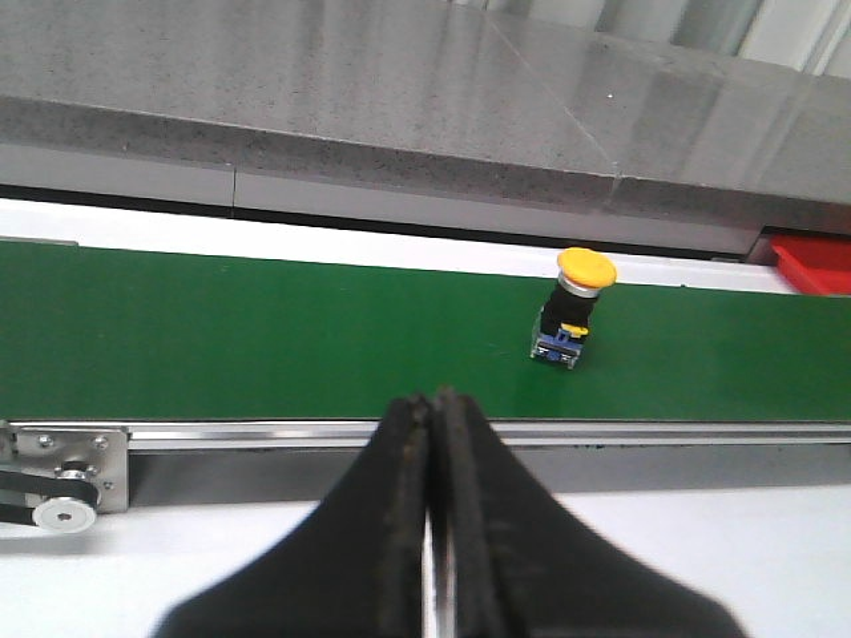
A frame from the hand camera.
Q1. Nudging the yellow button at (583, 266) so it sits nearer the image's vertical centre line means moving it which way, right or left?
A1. Left.

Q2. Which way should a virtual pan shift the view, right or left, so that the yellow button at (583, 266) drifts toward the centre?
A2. Right.

